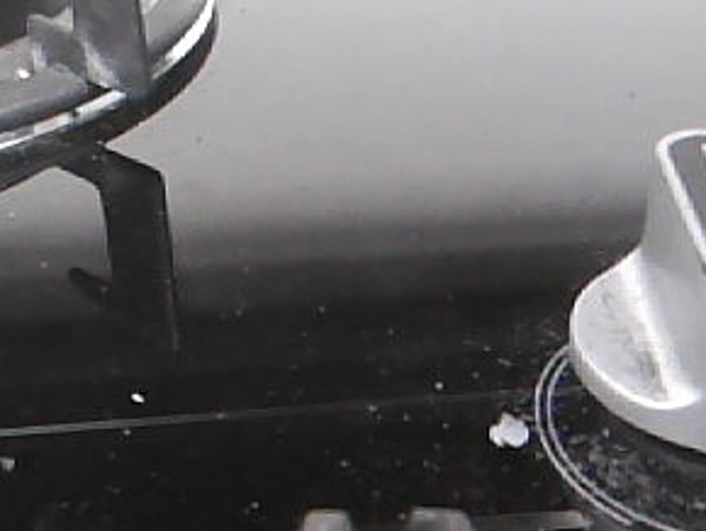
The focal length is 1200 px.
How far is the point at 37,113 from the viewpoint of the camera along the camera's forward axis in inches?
10.91

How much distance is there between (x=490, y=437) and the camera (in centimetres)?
19.5

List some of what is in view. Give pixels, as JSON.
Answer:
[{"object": "black glass hob", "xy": [410, 164]}]

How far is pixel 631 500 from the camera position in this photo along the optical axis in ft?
0.595

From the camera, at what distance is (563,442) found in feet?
0.634

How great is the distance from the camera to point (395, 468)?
0.190 m

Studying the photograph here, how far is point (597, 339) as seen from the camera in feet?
0.619

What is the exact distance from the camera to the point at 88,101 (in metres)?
0.285

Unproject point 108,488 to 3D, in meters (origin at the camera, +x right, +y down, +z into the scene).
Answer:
(-0.038, 0.035, 0.191)

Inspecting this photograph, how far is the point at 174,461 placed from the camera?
0.195 metres

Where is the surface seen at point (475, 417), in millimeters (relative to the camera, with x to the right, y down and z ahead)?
(21, 25, 200)
